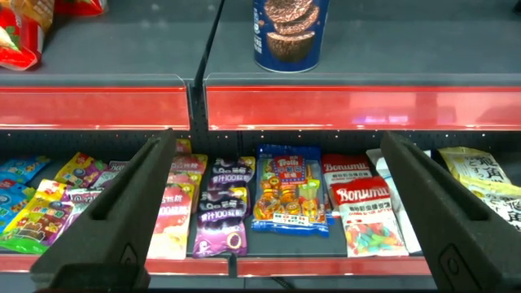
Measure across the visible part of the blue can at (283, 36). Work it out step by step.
Real size ≈ 6.7 cm
Edge pixels: (254, 36), (321, 36)
Size in pixels = 321 − 254 = 67 px
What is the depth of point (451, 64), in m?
0.277
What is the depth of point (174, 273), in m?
0.514
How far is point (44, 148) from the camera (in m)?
0.711
